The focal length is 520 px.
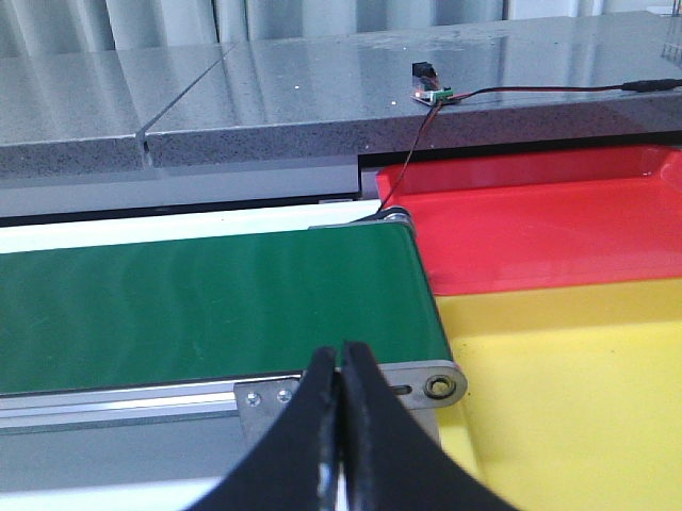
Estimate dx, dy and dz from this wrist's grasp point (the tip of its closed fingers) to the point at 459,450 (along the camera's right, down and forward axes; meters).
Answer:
(0.059, 0.073, 0.150)

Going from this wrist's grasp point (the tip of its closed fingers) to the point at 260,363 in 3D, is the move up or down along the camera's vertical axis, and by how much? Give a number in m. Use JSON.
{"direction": "down", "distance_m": 0.030}

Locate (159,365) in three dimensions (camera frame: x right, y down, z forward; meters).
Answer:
(-0.092, 0.063, 0.273)

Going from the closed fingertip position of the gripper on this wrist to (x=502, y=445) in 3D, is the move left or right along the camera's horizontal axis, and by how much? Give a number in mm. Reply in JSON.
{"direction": "right", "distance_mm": 89}

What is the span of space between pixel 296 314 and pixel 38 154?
397mm

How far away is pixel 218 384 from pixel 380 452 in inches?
8.04

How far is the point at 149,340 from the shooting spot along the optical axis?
29.2 centimetres

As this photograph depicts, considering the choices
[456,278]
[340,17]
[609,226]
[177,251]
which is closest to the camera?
[177,251]

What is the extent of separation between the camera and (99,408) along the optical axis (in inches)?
10.41

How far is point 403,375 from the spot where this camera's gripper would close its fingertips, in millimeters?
149

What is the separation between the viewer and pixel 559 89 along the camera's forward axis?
560 millimetres

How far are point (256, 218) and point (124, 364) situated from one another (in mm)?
316

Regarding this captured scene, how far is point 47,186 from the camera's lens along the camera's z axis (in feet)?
1.920

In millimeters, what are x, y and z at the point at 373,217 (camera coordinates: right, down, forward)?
(28, -20, 407)

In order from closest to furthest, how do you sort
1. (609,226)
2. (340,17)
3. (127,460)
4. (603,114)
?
(127,460) → (609,226) → (603,114) → (340,17)

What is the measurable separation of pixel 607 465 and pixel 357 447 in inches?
10.10

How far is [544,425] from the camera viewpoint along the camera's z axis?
303mm

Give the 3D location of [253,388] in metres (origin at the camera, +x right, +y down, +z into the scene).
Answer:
(-0.042, 0.072, 0.261)

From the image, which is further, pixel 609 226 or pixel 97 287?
pixel 609 226

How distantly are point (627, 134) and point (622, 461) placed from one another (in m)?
0.404

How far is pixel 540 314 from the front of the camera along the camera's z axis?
0.367 m

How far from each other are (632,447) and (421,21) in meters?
1.051

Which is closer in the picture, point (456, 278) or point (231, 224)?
point (456, 278)

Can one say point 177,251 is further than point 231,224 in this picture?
No

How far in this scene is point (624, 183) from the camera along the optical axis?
0.574 meters

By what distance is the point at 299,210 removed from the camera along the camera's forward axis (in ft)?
1.925

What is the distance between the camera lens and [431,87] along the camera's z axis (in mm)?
570
